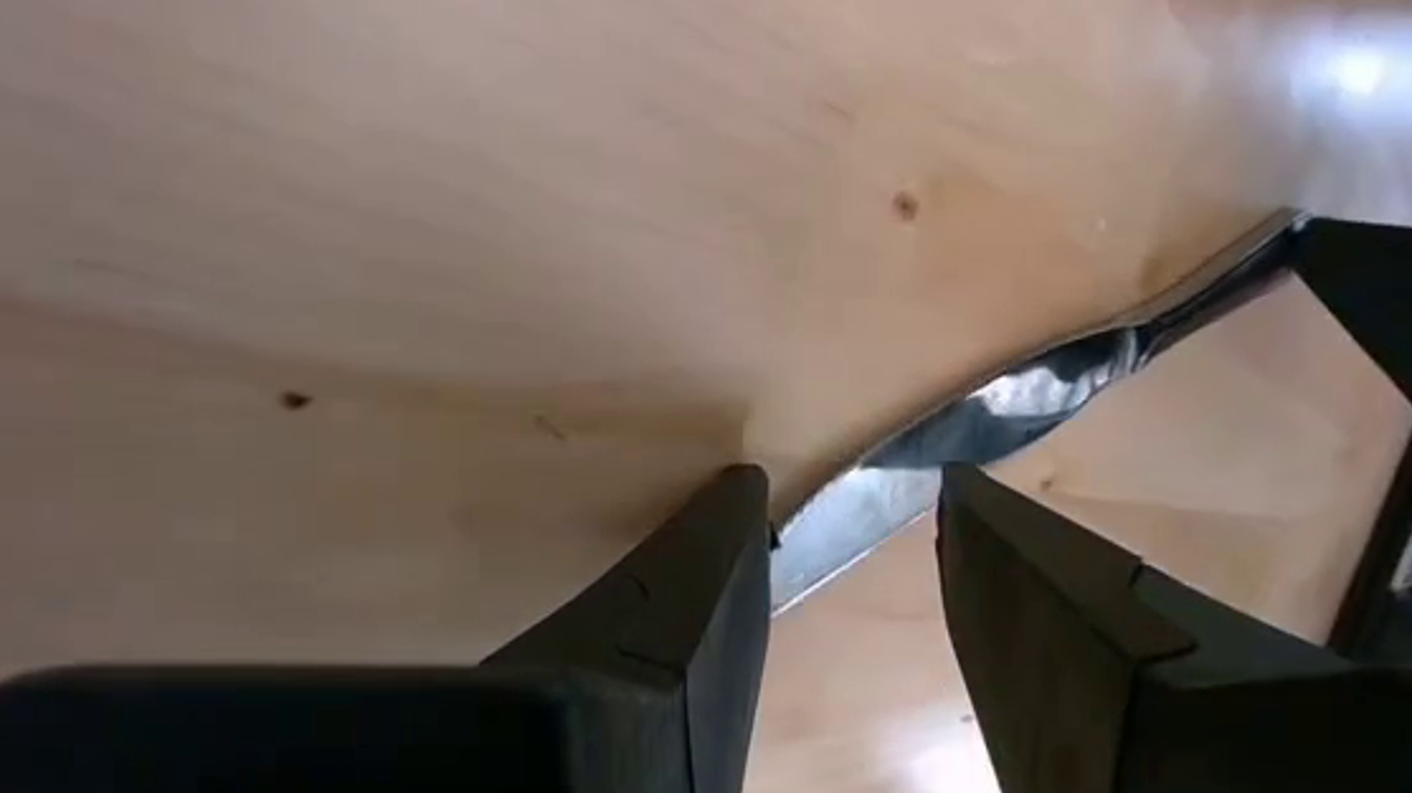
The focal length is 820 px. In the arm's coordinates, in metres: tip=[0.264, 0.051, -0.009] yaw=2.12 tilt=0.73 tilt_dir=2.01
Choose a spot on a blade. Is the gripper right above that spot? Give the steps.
Blade: pixel (1020, 401)
Spot straight below the gripper: (807, 479)
Offset right in the picture ≈ 0.051 m
Offset up in the picture ≈ -0.004 m
Picture right, in the arm's axes = (cos(yaw), sin(yaw)) = (cos(2.12), sin(2.12)) = (-0.522, 0.853)
Picture up, in the arm's axes = (-sin(yaw), cos(yaw)) = (-0.853, -0.522)
Move = offset right × picture right + offset up × picture up = 0.051 × (-0.522, 0.853) + (-0.004) × (-0.853, -0.522) = (-0.023, 0.046) m
Target = tip + move = (0.264, 0.051) + (-0.023, 0.046) = (0.241, 0.097) m
Distance to move = √((-0.023)² + 0.046²) = 0.051 m
Lined up (within 0.02 m)? 0.051 ≥ 0.02, so no
